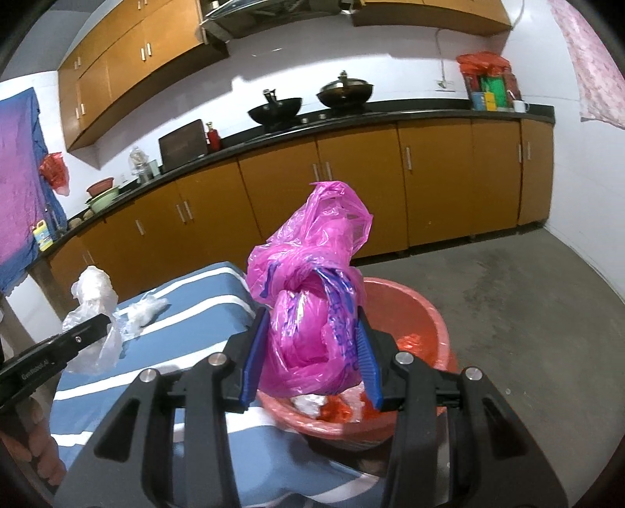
- What's the as-the-crow-flies distance from the knotted pink plastic bag near [313, 270] to the surface at [256, 84]?
1) 166.2 centimeters
2) 98.0 centimeters
- 1
- What depth does the camera see the smaller wad near [146, 311] at?
1) 41.5 centimeters
2) 11.3 centimeters
3) 5.9 centimeters
4) 21.6 centimeters
- 1
- So how far away from us is the surface at [261, 254] in this picture?
1) 8.8 centimeters
2) 22.0 centimeters
3) 13.9 centimeters
4) 5.6 centimeters
- 3
- Can you tell how far the knotted pink plastic bag near [313, 270] is from the camera?
1) 7.4 centimeters
2) 11.3 centimeters
- 2
- Going by depth from the camera, is the red basin near [418, 309] the nearer one relative to the surface at [176, 243]?
1) Yes
2) No
- 1
- the depth at the surface at [358, 416]?
1) 19.9 centimeters
2) 32.7 centimeters
- 2
